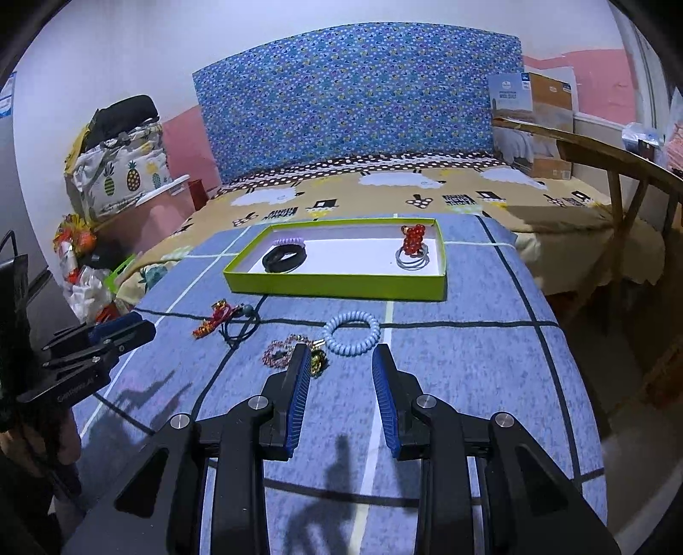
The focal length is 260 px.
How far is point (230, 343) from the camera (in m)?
0.26
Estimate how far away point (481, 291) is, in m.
0.27
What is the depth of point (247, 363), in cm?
23.4
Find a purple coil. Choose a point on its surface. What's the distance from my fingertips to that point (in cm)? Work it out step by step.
Where the fingertips would meet: at (342, 359), depth ≈ 12.9 cm
Purple coil: at (293, 241), depth ≈ 39.6 cm
Forward = object depth - fingertip depth = 39.6 - 12.9 = 26.7 cm
Right of the fingertips ≈ -7.3 cm
Down from the fingertips ≈ -10.5 cm
Total distance = √(forward² + right² + down²) = √(26.7² + (-7.3)² + (-10.5)²) = 29.6 cm
